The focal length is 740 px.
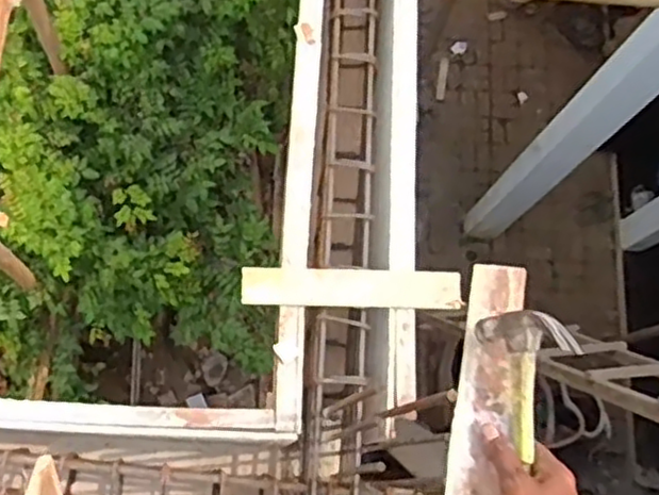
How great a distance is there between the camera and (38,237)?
2437mm

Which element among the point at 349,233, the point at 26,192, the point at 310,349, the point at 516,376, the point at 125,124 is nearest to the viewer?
the point at 516,376

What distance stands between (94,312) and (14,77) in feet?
3.020

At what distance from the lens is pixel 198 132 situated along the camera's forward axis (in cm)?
286.6

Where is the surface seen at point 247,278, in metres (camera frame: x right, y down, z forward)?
(-0.168, 0.063, 1.503)

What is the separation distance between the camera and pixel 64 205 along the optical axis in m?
2.587

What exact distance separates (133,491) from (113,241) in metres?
1.321

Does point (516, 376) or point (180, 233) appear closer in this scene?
point (516, 376)

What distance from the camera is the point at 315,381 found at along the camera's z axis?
1516mm

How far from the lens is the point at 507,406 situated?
75.8cm

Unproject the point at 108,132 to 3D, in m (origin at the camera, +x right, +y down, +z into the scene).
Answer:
(-0.836, -0.435, 2.738)

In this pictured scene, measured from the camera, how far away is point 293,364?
1472mm

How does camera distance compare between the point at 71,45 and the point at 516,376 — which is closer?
the point at 516,376

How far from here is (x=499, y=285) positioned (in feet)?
2.913

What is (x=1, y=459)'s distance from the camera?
149.1 centimetres

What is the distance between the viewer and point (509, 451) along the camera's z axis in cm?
71.0

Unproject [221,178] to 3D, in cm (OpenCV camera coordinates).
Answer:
(-42.3, -27.0, 289.1)

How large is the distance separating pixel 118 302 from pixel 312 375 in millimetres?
1298

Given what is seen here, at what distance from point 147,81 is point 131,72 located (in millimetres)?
67

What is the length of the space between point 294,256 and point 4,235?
135.5 centimetres

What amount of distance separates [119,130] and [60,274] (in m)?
0.614

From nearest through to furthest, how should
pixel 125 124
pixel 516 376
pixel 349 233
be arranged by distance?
pixel 516 376 → pixel 349 233 → pixel 125 124

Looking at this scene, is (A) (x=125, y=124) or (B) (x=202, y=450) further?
(A) (x=125, y=124)
